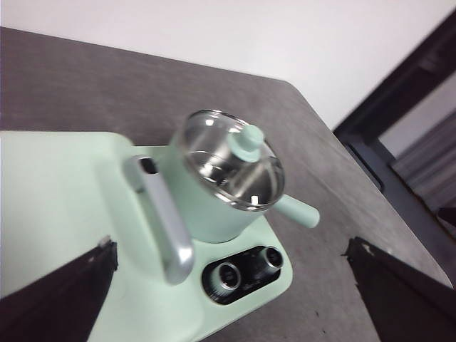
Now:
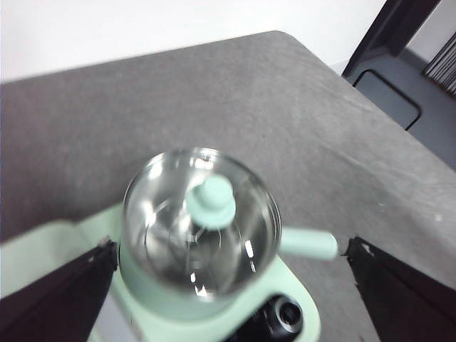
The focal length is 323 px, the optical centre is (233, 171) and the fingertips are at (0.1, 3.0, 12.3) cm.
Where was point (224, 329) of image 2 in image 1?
[222, 253]
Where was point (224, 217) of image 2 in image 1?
[252, 157]
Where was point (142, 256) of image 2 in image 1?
[191, 162]
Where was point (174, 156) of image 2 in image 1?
[221, 115]
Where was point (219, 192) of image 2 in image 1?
[254, 136]
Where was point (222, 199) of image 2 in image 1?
[255, 142]
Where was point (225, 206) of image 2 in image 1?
[255, 148]
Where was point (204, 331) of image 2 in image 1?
[208, 249]
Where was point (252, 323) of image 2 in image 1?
[242, 255]
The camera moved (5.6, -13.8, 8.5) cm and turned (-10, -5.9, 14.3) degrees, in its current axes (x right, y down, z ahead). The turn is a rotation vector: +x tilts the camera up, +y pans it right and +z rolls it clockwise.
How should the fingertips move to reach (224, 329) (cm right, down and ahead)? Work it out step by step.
In image 1: (222, 253)
Lens distortion: small
Corrected for the turn = (222, 253) rotated by (10, 5.9, -14.3) degrees = (268, 192)
Parallax in y = 192 − 329 = -137 px
Pixels from centre = 192 − 171 = 21 px
Depth = (focal length × move down − pixels from centre × move ahead) / parallax = (323 × (-13.8) − 21 × 8.5) / (-137) = (-4457.4 − 178.5) / (-137) = -4635.9 / (-137) = 33.8 cm
Right of the camera = (x − centre x) × depth / focal length = (224 − 233) × 33.8 / 323 = -0.9 cm
Down from the camera = (y − centre y) × depth / focal length = (329 − 171) × 33.8 / 323 = 16.5 cm
Offset = (right, down, depth) − fingertips = (-0.9, 16.5, 33.8) − (0.1, 3.0, 12.3) = (-1.0, 13.5, 21.5) cm
Between the fingers? no
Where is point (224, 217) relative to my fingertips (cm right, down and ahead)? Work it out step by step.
In image 1: (252, 157)
Lens distortion: small
Corrected for the turn = (252, 157) rotated by (10, 5.9, -14.3) degrees = (275, 91)
Parallax in y = 91 − 217 = -126 px
Pixels from centre = 91 − 171 = -80 px
Depth = (focal length × move down − pixels from centre × move ahead) / parallax = (323 × (-13.8) − (-80) × 8.5) / (-126) = (-4457.4 − (-680)) / (-126) = -3777.4 / (-126) = 30.0 cm
Right of the camera = (x − centre x) × depth / focal length = (224 − 233) × 30.0 / 323 = -0.8 cm
Down from the camera = (y − centre y) × depth / focal length = (217 − 171) × 30.0 / 323 = 4.3 cm
Offset = (right, down, depth) − fingertips = (-0.8, 4.3, 30.0) − (0.1, 3.0, 12.3) = (-0.9, 1.3, 17.7) cm
Between the fingers? no
